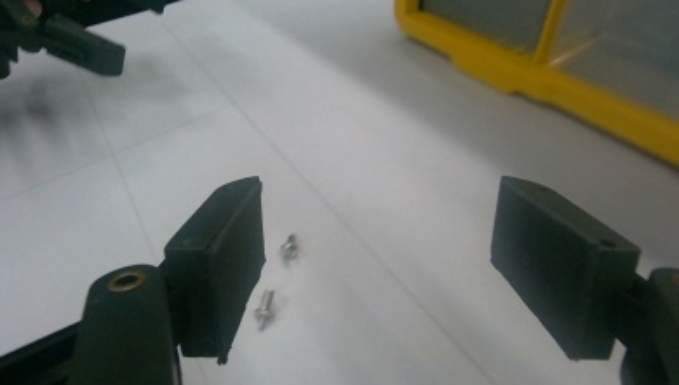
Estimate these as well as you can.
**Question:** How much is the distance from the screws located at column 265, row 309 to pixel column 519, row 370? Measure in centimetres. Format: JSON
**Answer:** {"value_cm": 11.0}

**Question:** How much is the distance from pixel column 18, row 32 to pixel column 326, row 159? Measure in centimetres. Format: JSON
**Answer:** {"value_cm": 18.3}

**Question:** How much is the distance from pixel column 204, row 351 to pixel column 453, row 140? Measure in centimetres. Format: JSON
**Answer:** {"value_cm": 20.8}

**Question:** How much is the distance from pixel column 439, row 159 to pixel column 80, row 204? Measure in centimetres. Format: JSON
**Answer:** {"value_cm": 22.2}

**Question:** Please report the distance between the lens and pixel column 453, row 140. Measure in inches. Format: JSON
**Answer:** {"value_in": 9.6}

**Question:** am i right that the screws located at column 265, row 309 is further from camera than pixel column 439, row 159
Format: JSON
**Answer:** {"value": false}

